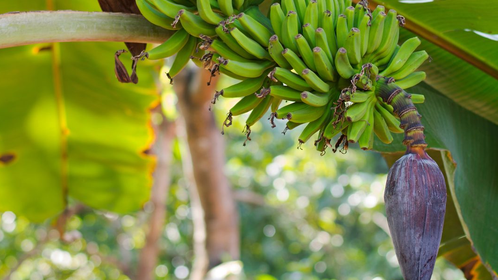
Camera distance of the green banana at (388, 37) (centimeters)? Depth: 171.4 centimeters.
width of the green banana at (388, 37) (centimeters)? 3.1 centimeters or so.
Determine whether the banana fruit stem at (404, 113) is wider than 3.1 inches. no
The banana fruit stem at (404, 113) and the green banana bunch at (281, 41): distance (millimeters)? Close to 254 millimeters.
